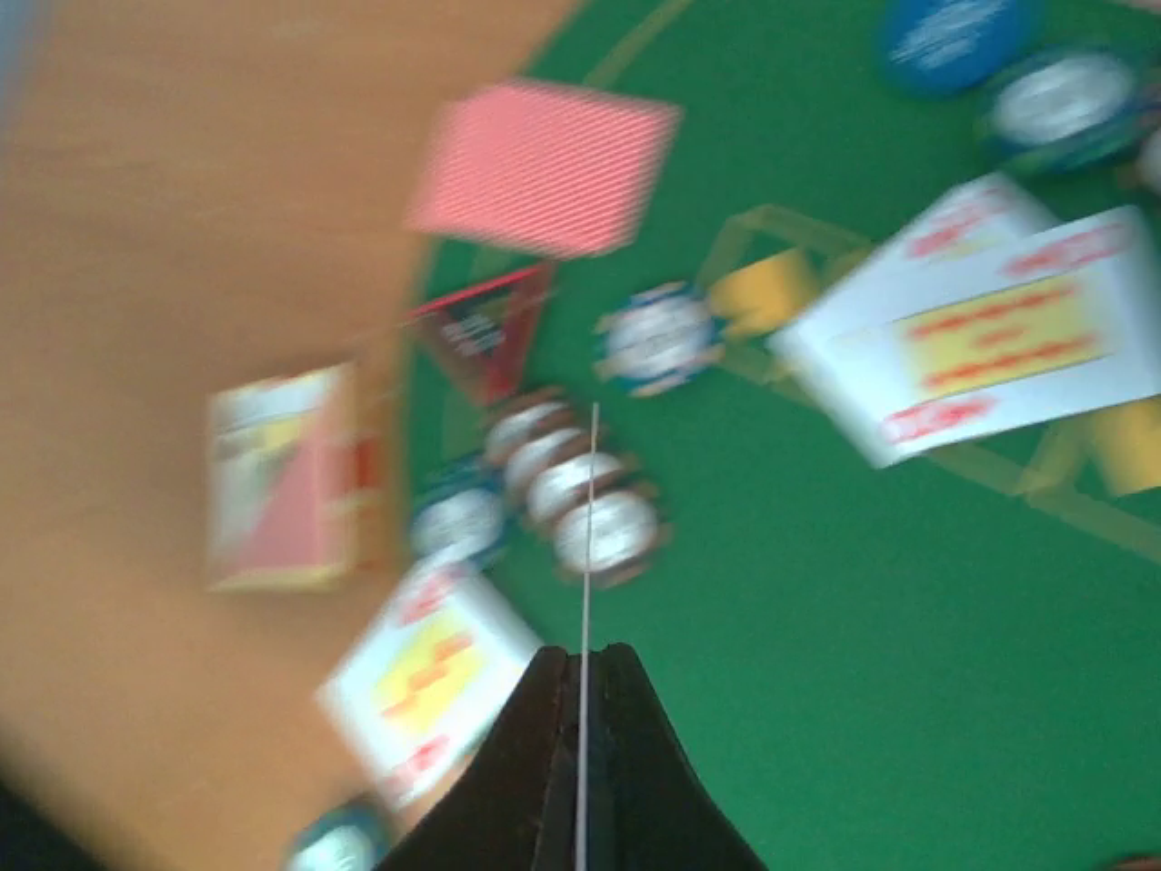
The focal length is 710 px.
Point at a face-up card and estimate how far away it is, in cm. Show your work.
Position in the image: (1034, 331)
Endpoints: (965, 259), (1012, 427)
Span in pixels = √((1012 - 965)² + (427 - 259)²) = 174 px
Real span ≈ 6.1 cm
Distance = focal length · real span / span in pixels = 710 · 6.1 / 174 = 24.9 cm
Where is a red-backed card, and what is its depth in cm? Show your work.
Position in the image: (541, 167)
Endpoints: (528, 250), (561, 85)
Span in pixels = √((561 - 528)² + (250 - 85)²) = 168 px
Real span ≈ 7.7 cm
Distance = focal length · real span / span in pixels = 710 · 7.7 / 168 = 32.5 cm
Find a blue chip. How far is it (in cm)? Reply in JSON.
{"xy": [946, 46], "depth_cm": 25.6}
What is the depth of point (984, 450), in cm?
23.8
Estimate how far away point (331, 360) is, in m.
0.338
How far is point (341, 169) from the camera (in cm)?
35.2
